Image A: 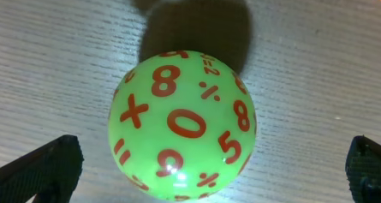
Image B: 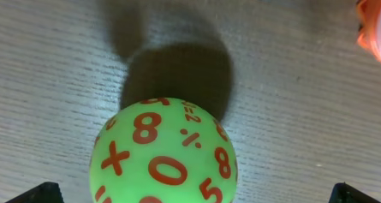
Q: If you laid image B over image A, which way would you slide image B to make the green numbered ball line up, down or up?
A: Up
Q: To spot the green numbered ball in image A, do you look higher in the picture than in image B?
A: Yes
